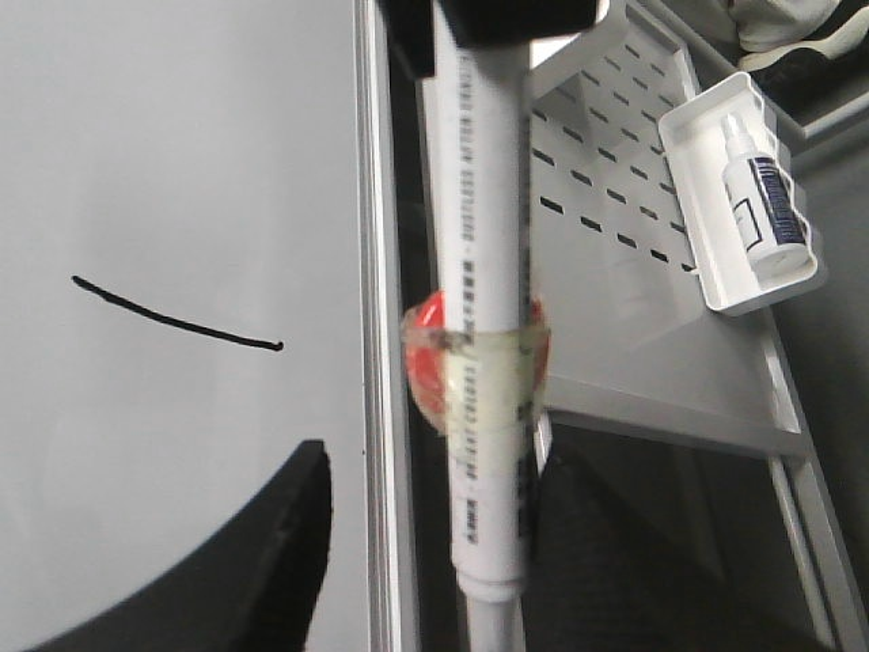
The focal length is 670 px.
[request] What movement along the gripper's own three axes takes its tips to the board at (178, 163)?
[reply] Approximately 9.4 cm left, 3.1 cm up and 15.8 cm forward.
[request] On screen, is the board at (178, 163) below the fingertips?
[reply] No.
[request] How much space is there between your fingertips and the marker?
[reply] About 3.4 cm straight-line.
